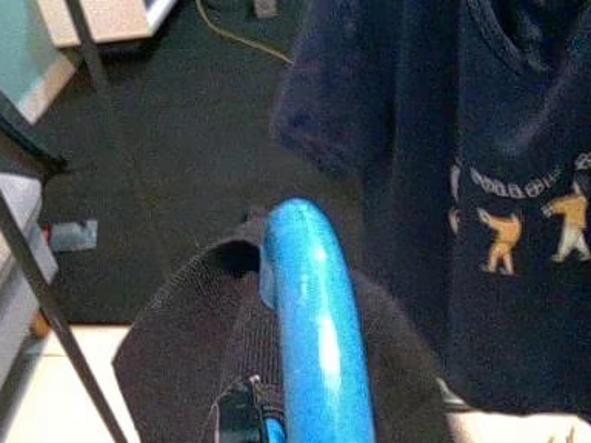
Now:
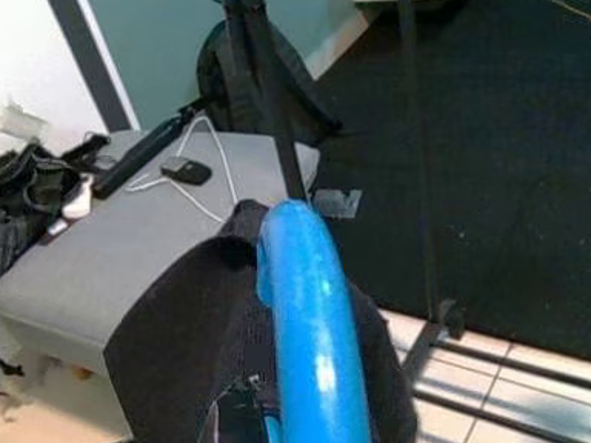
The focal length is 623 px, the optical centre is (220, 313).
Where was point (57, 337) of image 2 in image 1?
out of view
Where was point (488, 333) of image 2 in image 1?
hidden
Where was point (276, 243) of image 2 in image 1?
moved
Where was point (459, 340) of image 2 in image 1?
hidden
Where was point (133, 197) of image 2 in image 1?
out of view
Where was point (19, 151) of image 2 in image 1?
out of view
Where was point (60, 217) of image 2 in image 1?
out of view
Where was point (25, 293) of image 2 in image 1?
out of view
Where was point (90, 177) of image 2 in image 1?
out of view
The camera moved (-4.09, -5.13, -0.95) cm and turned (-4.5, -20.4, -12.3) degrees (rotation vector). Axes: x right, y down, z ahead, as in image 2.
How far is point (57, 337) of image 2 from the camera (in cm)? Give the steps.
Same point in image 1: out of view, so can't triangulate
Depth by eye ≈ 101.2 cm
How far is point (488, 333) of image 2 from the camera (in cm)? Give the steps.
Same point in image 1: hidden, so can't triangulate
Depth by eye ≈ 117.0 cm
